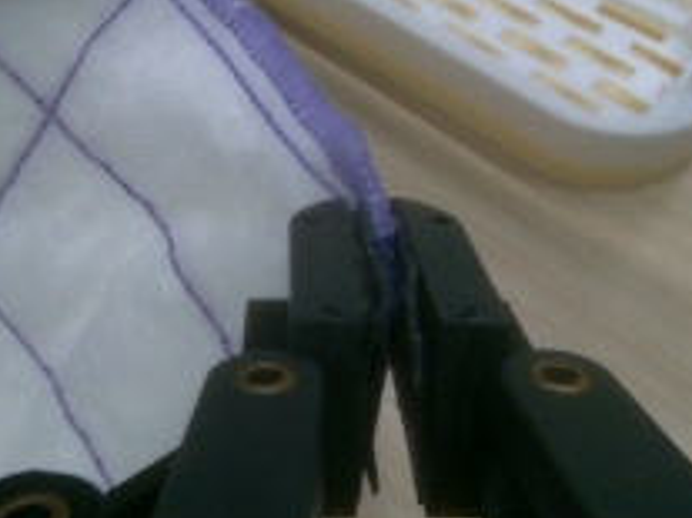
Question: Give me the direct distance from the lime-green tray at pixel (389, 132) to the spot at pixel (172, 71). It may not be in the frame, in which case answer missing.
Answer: missing

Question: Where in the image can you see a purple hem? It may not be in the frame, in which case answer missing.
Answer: (262, 45)

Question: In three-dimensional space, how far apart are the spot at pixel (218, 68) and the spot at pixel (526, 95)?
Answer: 98 mm.

